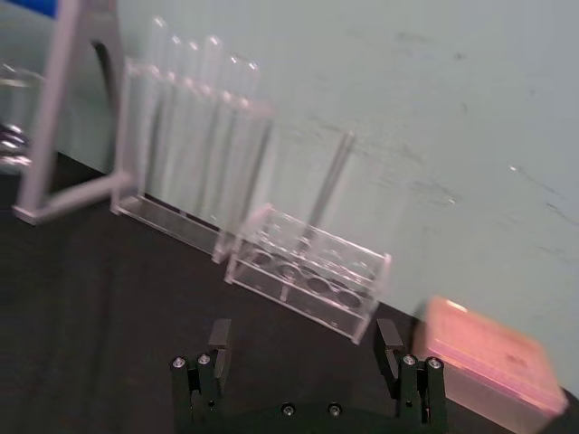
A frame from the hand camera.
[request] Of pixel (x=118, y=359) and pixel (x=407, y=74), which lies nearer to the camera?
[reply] Pixel (x=118, y=359).
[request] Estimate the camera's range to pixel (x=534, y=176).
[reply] 342 mm.
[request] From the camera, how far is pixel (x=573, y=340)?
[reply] 381 mm.
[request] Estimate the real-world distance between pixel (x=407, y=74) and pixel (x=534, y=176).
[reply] 158 mm.
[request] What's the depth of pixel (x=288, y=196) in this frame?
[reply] 441 mm.
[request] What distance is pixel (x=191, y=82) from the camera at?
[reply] 376 mm.
